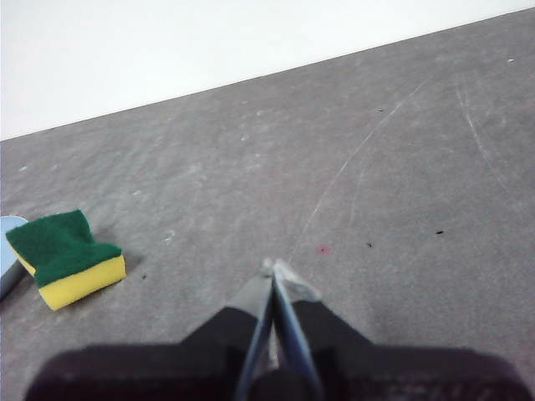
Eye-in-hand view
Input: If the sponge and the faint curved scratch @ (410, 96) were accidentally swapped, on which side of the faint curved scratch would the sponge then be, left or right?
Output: right
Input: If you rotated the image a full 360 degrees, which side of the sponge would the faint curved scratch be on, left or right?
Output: right
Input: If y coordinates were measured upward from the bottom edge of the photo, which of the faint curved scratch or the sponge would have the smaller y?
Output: the sponge
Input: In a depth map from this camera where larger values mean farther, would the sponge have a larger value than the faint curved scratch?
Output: no
